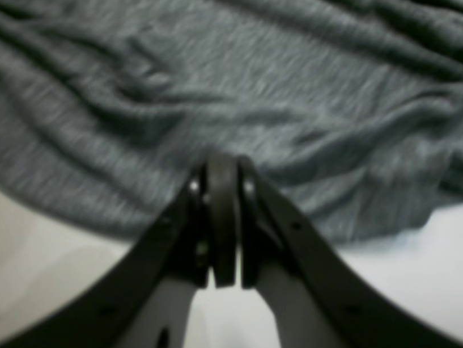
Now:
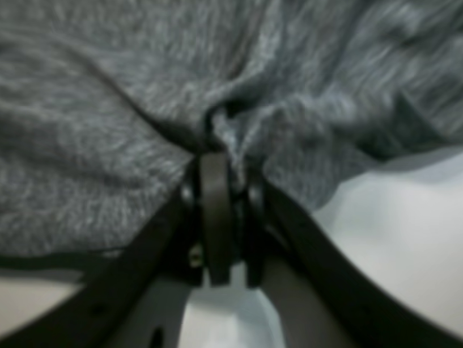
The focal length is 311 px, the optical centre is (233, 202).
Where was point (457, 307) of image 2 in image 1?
out of view
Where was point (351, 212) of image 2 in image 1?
[432, 262]
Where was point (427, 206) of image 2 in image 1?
out of view
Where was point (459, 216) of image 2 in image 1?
out of view
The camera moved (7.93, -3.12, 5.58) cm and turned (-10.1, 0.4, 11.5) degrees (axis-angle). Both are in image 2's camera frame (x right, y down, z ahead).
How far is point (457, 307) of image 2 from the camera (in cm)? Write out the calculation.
In image 1: out of view, so can't triangulate
Estimated depth ~ 17.1 cm
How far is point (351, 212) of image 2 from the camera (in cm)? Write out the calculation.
In image 1: (432, 262)
Lens distortion: small
Corrected for the turn = (432, 262) rotated by (10.1, -0.4, -11.5) degrees = (430, 167)
Shift in x = 430 - 351 = 79 px
Pixels from centre = 430 - 233 = 197 px
Depth = (focal length * move right - pixels from centre * move ahead) / shift = (311 * 7.93 - 197 * 5.58) / 79 = (2466.23 - 1099.26) / 79 = 1366.97 / 79 = 17.3 cm
